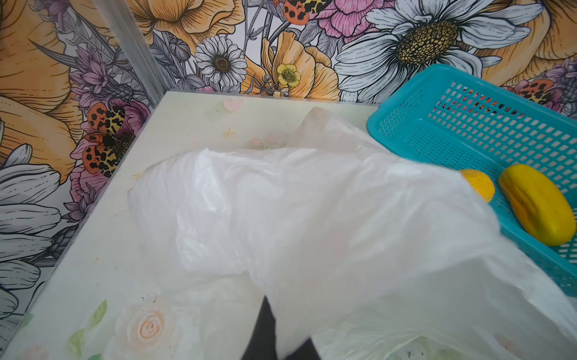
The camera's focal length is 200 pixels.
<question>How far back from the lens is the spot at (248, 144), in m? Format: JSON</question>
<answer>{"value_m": 0.446}</answer>
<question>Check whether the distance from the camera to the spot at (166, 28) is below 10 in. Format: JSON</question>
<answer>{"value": false}</answer>
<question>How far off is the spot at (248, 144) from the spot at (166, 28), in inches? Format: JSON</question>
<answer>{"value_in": 11.9}</answer>
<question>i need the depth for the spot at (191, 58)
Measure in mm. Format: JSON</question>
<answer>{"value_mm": 501}</answer>
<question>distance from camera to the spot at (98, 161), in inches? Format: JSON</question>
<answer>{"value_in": 16.8}</answer>
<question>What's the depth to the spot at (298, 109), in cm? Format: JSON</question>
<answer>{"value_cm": 50.1}</answer>
